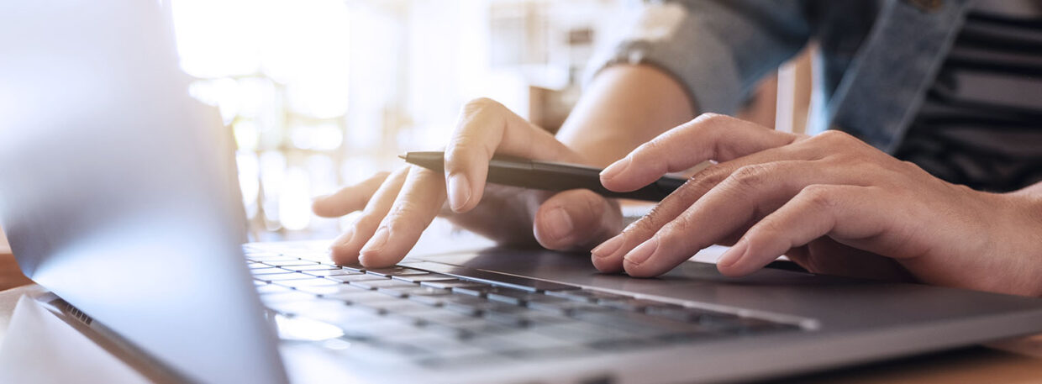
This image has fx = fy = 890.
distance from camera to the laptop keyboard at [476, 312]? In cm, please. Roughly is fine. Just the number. 31
